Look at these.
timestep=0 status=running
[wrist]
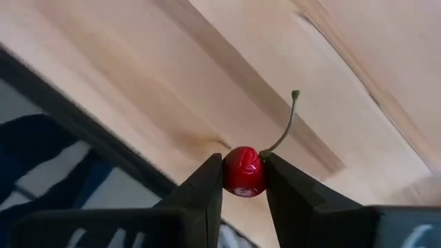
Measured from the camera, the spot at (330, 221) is 5.0 cm away.
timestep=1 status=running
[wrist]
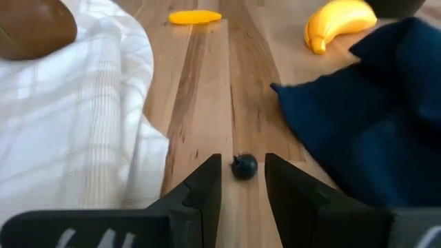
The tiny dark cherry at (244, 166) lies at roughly 12.0 cm from the camera.
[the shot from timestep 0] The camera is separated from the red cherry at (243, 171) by 9.4 cm.
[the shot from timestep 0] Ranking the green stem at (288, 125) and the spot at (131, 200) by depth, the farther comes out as the spot at (131, 200).
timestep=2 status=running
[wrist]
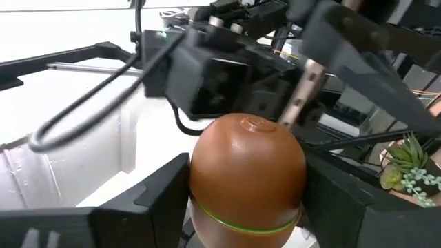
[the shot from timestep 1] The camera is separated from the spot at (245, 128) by 15.8 cm.
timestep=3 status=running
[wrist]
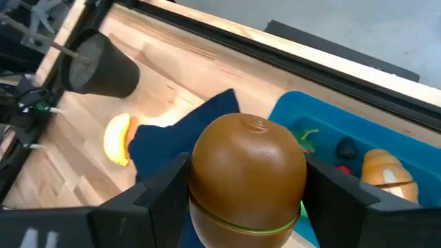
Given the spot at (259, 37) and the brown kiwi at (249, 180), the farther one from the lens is the spot at (259, 37).
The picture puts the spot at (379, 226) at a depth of 5.4 cm.
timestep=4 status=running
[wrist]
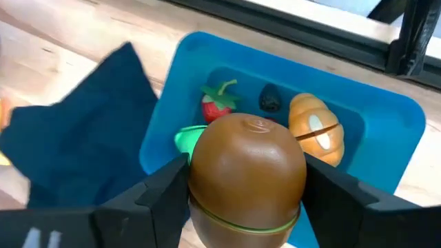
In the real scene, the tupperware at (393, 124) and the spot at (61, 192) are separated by 34.6 cm, point to point.
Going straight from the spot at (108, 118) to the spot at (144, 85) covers 6.0 cm.
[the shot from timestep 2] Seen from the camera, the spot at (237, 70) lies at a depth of 14.0 cm.
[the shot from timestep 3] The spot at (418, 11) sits 101.0 cm from the camera.
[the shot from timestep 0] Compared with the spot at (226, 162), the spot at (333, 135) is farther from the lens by 3.7 cm.
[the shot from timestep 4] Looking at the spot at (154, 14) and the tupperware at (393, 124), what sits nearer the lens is the tupperware at (393, 124).
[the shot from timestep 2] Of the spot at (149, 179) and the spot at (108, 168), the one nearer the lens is the spot at (149, 179).
